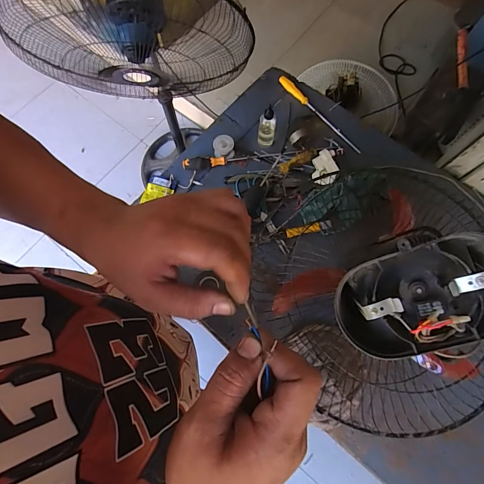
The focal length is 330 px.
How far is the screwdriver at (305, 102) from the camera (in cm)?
87.6
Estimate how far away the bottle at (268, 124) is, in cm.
80.3
